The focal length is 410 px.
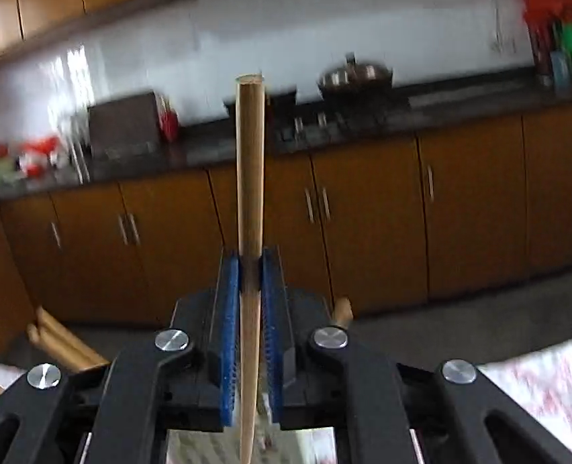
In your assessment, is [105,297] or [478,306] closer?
[478,306]

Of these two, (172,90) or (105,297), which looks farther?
(172,90)

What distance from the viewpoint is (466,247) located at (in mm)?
1470

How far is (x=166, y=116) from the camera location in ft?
6.225

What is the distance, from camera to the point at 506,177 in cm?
134.9

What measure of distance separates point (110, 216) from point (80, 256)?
285 mm

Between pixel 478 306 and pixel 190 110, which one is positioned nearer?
pixel 478 306

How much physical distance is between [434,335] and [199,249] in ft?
3.126

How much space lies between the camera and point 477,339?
1.355 meters

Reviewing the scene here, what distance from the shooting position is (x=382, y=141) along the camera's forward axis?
53.50 inches

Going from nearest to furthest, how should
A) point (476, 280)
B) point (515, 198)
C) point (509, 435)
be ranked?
point (509, 435) → point (515, 198) → point (476, 280)

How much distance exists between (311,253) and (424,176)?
1.629 feet

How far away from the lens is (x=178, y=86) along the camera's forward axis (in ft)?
6.287

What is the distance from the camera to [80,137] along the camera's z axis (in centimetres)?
199.7

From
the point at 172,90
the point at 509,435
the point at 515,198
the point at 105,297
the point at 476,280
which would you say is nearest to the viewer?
the point at 509,435

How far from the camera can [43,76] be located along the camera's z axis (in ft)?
6.515

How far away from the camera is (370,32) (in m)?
1.721

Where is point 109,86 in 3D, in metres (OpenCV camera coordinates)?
(-0.941, -0.751, 1.962)

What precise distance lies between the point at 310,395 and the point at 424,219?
1465mm

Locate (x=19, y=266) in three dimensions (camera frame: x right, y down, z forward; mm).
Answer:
(-1324, 232, 1786)

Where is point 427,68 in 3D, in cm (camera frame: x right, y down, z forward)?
(67.5, -73.6, 174.7)

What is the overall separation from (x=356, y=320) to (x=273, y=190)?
640mm

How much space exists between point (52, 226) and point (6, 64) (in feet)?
3.899
